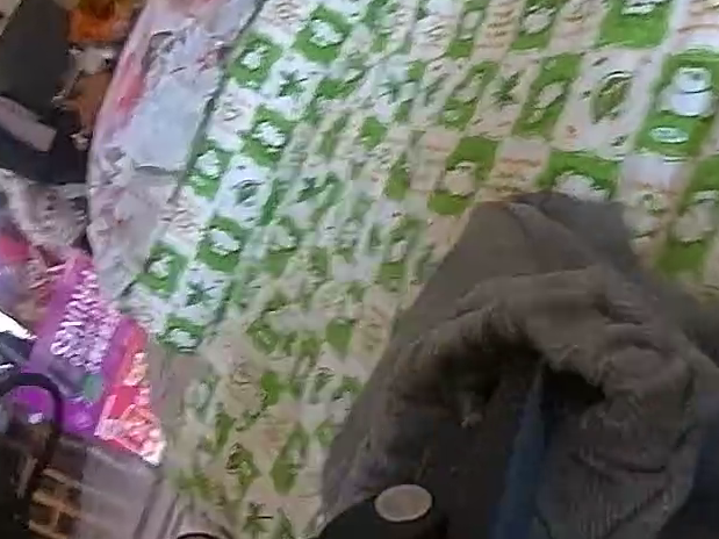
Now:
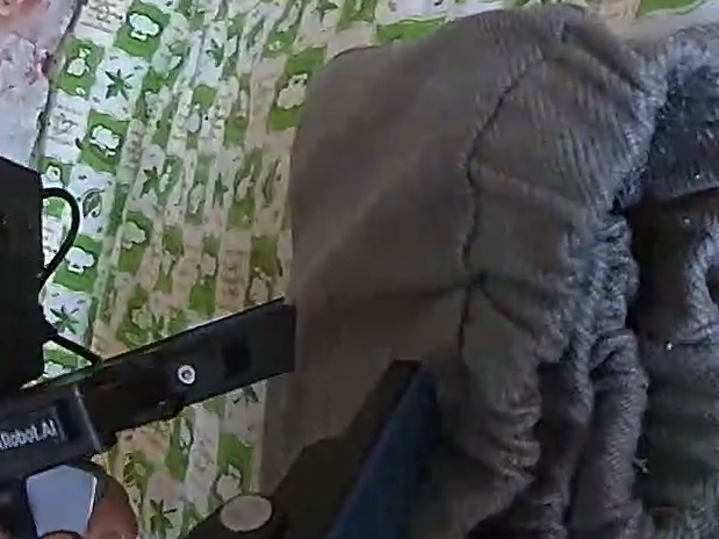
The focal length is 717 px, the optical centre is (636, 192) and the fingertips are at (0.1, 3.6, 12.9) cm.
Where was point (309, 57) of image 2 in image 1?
[480, 148]
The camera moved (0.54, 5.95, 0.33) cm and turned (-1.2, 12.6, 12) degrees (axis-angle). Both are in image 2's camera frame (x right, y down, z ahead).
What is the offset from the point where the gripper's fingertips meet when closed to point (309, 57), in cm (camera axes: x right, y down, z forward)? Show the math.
In image 1: (480, 148)
Lens distortion: too large to triangulate
Depth ≈ 31.7 cm
Right of the camera ≈ -15.8 cm
Down from the camera ≈ -6.5 cm
Offset = (right, down, depth) - fingertips = (-15.8, -6.5, 31.7) - (0.1, 3.6, 12.9) = (-15.9, -10.1, 18.8) cm
Would the fingertips close on that exact spot? no
